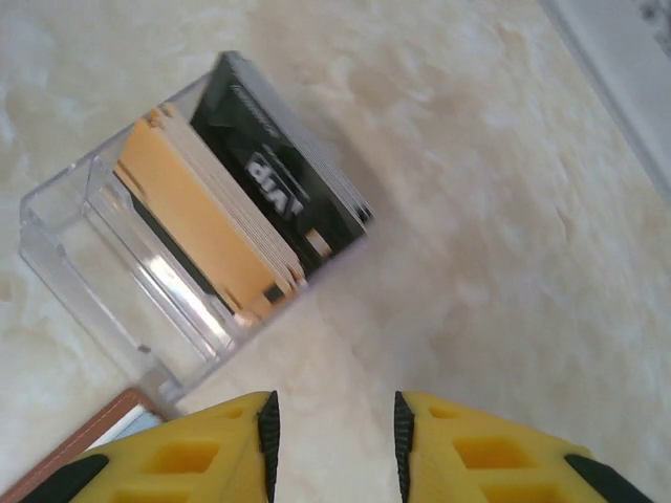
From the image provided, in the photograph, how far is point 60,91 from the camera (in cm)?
21.7

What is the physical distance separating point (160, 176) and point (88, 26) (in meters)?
0.130

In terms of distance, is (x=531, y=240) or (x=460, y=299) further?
(x=531, y=240)

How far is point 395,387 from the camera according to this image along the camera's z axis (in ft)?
0.797

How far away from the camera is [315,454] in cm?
22.1

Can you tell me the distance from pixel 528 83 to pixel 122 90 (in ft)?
0.980

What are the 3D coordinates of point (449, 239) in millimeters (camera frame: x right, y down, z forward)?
(76, -11, 276)

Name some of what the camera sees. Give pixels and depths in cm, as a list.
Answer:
- card holder [100,435]: 18.6 cm

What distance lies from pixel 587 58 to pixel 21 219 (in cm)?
44.3

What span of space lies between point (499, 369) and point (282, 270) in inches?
6.98

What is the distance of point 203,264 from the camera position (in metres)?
0.183

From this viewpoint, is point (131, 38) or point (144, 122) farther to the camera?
point (131, 38)

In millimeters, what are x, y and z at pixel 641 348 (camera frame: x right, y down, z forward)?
(233, 70, 311)

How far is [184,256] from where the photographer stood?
0.618 feet

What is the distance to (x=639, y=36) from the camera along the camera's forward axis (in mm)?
346

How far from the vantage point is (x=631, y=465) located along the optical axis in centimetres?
28.5

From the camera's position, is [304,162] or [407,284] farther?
[407,284]

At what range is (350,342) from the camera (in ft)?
0.787
